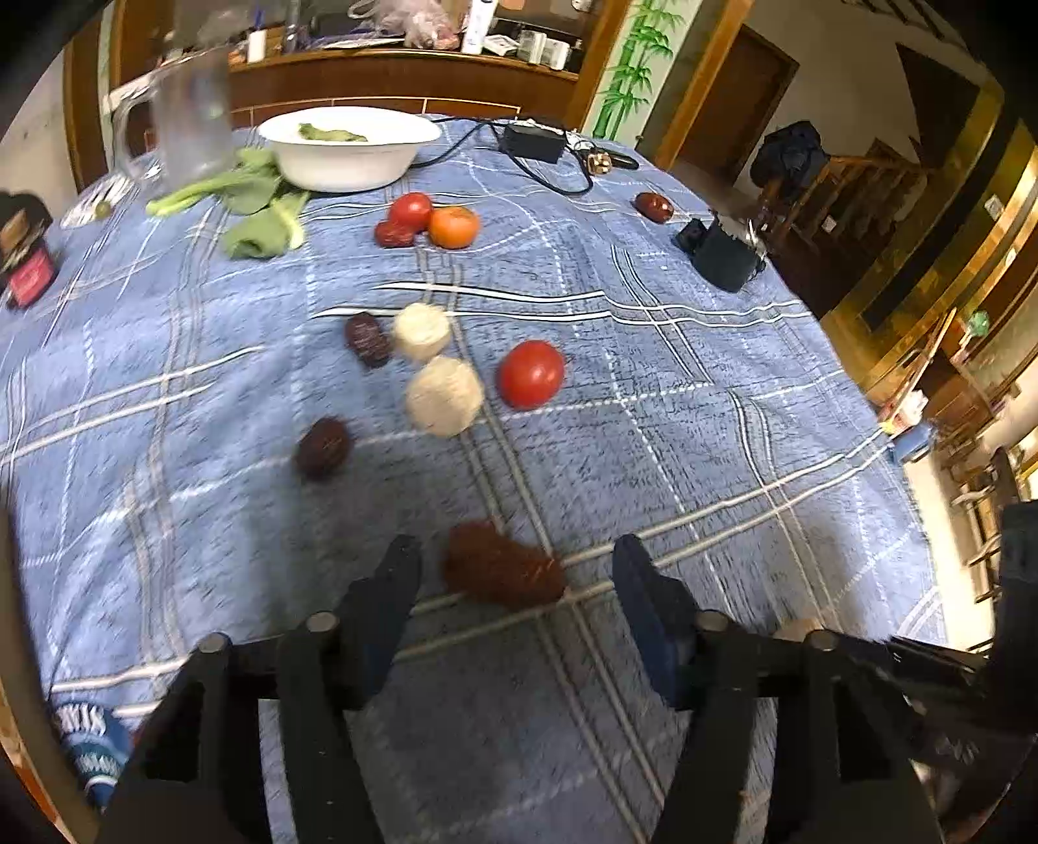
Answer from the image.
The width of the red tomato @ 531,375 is 35 millimetres.
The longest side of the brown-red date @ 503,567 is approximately 47 millimetres.
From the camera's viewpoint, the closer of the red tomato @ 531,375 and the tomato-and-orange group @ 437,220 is the red tomato.
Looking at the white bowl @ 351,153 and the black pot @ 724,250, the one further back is the black pot.
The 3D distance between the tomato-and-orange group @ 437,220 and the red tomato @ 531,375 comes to 139 millimetres.
